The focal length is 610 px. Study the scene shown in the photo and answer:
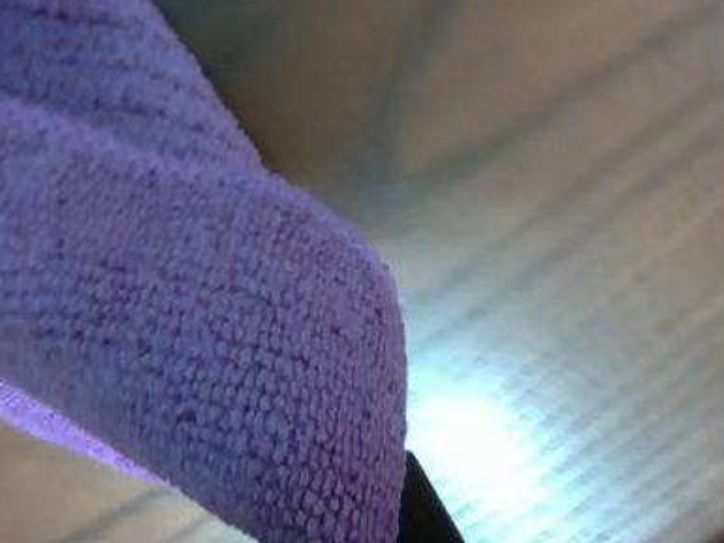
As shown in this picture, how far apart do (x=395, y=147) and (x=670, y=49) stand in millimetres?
74

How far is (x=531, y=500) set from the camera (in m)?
0.180

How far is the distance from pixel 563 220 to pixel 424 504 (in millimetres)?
107

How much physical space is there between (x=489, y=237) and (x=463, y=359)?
0.034 meters

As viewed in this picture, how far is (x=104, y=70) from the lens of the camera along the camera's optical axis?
0.116 metres

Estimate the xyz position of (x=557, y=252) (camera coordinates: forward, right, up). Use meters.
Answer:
(0.163, 0.052, 0.005)

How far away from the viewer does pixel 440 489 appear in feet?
0.579

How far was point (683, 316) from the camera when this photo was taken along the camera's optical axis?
17.0 centimetres

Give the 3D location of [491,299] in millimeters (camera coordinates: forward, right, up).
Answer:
(164, 35, -8)

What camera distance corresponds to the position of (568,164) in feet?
0.518

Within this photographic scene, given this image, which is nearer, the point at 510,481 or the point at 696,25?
the point at 696,25

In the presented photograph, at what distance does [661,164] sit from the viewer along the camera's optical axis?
16.0 cm

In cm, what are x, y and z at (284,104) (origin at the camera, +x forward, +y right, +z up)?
(14.7, -1.9, 4.0)

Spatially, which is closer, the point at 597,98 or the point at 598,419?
the point at 597,98

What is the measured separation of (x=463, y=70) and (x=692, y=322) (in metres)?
0.096

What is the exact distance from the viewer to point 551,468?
0.178 meters

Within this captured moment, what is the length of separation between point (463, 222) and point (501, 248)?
0.041 feet

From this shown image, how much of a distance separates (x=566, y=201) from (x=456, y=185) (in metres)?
0.030

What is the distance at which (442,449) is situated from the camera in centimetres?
17.3

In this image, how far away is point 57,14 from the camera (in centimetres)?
11.9
